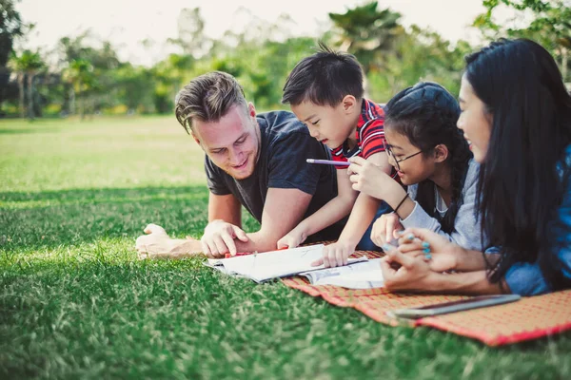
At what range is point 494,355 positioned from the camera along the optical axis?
1598 millimetres

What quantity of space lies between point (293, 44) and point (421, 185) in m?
62.5

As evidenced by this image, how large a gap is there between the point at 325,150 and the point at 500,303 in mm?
1705

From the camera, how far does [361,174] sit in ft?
8.82

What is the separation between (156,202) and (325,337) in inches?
177

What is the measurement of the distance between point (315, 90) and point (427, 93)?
73 cm

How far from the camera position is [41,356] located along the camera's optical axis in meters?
1.78

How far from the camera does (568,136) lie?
2246 millimetres

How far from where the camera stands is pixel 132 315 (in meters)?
2.16

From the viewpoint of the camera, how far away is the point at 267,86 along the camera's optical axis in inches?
1757

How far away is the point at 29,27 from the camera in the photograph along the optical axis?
15.1 metres

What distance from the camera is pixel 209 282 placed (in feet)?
8.52

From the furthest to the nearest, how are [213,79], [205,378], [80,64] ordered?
[80,64]
[213,79]
[205,378]

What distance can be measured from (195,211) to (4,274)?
2.53 meters

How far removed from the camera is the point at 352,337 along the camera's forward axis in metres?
1.79

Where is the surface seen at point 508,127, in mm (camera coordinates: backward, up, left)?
(-2137, 248, -888)

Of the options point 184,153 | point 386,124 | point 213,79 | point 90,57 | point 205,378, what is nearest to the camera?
point 205,378

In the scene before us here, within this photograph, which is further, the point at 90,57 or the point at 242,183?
the point at 90,57

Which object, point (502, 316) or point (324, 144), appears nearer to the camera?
point (502, 316)

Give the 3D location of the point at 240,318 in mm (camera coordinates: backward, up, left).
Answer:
(-2055, -493, 173)

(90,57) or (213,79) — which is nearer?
(213,79)

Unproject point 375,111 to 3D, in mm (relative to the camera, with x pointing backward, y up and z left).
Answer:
(-3268, 478, -547)

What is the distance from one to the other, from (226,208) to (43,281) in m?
1.45
